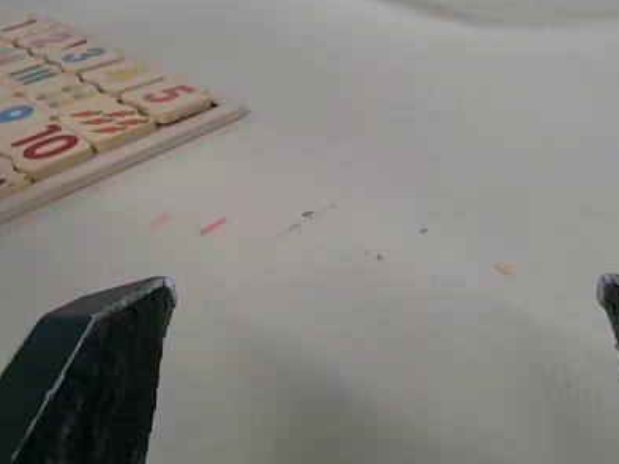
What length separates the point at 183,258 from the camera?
0.191m

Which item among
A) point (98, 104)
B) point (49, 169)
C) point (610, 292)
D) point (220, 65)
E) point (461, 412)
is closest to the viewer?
point (610, 292)

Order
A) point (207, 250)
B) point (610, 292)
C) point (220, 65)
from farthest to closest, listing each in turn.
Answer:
point (220, 65) > point (207, 250) > point (610, 292)

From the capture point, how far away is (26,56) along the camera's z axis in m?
0.325

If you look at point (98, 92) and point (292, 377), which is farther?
point (98, 92)

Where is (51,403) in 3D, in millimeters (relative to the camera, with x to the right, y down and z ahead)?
(-26, 17, 62)

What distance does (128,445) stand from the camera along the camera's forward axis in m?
0.079

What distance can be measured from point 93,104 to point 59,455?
0.235 meters

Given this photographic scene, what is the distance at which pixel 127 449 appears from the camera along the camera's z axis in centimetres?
7.9

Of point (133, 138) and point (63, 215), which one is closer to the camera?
point (63, 215)

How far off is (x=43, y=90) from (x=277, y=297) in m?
0.180

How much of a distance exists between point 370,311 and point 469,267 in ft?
0.113

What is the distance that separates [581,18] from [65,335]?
0.348 meters

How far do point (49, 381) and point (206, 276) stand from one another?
12.0 cm

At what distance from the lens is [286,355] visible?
0.155 metres

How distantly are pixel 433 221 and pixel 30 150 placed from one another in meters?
0.156

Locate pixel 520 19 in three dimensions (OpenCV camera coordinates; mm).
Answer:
(116, -117, 340)

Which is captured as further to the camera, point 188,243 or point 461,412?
point 188,243

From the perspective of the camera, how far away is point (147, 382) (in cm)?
8.8

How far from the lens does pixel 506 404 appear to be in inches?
5.39

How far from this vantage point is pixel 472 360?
0.149 metres

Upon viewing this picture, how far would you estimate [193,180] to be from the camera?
8.98 inches

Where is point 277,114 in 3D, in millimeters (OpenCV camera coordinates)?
(-14, -50, 269)
